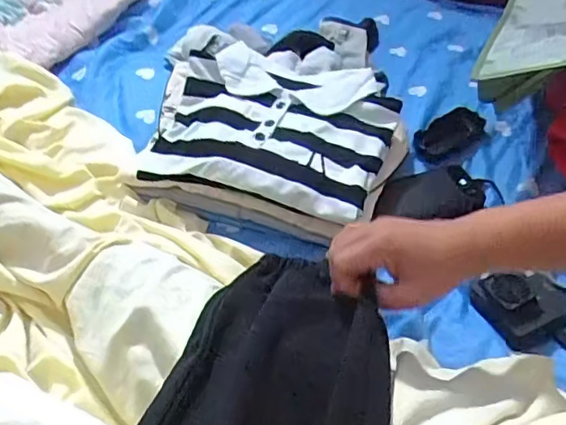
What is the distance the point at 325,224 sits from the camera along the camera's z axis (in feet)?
2.089

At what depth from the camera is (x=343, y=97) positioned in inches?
28.90

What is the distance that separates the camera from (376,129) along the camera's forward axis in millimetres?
709

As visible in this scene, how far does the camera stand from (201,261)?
60.3 centimetres

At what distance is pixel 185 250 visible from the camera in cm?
61.1

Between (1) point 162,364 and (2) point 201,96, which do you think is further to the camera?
(2) point 201,96

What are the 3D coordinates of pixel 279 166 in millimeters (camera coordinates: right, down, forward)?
(-4, -52, 637)

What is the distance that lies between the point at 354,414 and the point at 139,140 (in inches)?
20.47

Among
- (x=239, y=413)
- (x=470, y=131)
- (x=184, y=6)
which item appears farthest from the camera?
(x=184, y=6)

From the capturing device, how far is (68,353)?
546mm

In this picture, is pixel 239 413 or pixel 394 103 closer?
pixel 239 413

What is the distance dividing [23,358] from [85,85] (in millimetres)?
456

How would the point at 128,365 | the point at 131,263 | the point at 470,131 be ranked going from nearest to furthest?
the point at 128,365
the point at 131,263
the point at 470,131

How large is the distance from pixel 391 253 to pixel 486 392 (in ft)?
0.433

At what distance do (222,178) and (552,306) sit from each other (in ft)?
1.243

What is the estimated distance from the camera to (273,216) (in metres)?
0.652

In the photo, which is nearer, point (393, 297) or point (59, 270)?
point (393, 297)

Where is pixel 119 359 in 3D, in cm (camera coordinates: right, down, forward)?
(-14.9, 13.4, 51.0)

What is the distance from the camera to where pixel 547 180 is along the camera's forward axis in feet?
2.443

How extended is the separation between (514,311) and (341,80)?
36.6 centimetres

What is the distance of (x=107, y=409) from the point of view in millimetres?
506

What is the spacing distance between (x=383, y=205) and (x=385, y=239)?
28.9 cm

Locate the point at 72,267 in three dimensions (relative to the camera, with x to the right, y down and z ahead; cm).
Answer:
(-21.4, 5.6, 56.8)
